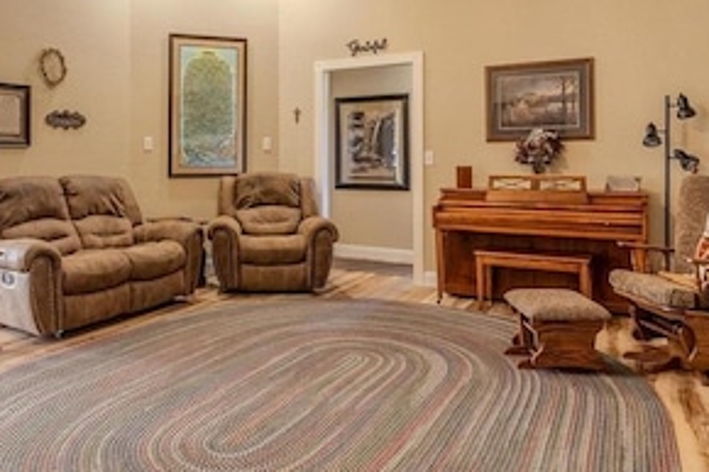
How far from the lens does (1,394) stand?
9.70ft

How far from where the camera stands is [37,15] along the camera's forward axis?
14.9 ft

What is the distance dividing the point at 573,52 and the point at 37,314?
4.28 meters

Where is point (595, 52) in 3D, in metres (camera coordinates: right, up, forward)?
(1.76, 1.41, 5.16)

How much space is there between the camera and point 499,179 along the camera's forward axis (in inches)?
207

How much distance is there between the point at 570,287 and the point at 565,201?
0.71 m

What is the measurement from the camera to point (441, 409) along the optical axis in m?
3.11

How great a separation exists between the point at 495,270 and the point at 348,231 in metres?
2.61

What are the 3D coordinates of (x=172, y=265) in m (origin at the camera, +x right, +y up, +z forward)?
(-1.35, -0.21, 4.66)

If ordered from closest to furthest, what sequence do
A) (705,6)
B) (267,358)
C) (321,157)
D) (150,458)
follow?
(150,458), (267,358), (705,6), (321,157)

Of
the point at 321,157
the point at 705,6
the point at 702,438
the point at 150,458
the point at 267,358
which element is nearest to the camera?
the point at 150,458

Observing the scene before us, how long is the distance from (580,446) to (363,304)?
2.32m

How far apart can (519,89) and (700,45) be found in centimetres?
120

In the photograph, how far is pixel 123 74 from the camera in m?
5.39

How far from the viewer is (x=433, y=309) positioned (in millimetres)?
4912

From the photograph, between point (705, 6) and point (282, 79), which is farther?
point (282, 79)

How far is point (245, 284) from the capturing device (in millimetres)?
5194

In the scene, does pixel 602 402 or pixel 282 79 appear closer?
pixel 602 402

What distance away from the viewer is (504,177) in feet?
17.2

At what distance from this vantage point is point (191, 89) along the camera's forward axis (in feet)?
19.3

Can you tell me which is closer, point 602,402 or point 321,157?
point 602,402

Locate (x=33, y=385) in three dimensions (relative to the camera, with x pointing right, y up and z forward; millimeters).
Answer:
(-1584, -729, 3090)

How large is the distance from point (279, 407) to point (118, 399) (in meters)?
0.74
